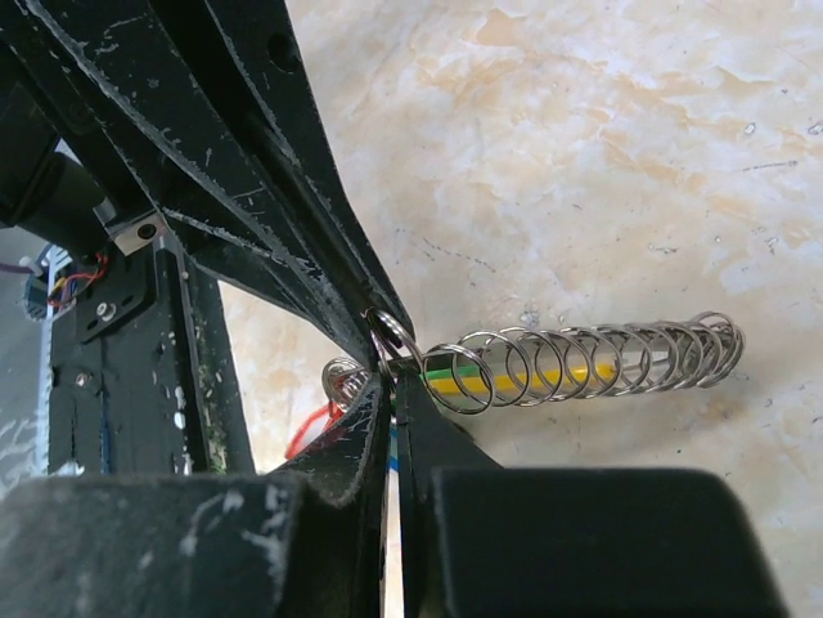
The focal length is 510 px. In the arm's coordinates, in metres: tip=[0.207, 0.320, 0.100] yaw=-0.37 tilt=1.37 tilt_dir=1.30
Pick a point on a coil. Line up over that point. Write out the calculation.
Coil: pixel (516, 366)
Spot straight below the gripper: (398, 381)
Error right in the picture ≈ 0.030 m
Error up in the picture ≈ 0.009 m
Picture right, in the arm's axes = (cos(yaw), sin(yaw)) = (cos(-0.37), sin(-0.37)) = (0.932, -0.362)
Picture up, in the arm's axes = (-sin(yaw), cos(yaw)) = (0.362, 0.932)
Move = error right × picture right + error up × picture up = 0.030 × (0.932, -0.362) + 0.009 × (0.362, 0.932) = (0.031, -0.002) m
Target = tip + move = (0.207, 0.320) + (0.031, -0.002) = (0.238, 0.318) m
Length of the move = √(0.031² + (-0.002)²) = 0.031 m
Lined up before the move (within 0.02 m)? 0.031 ≥ 0.02, so no
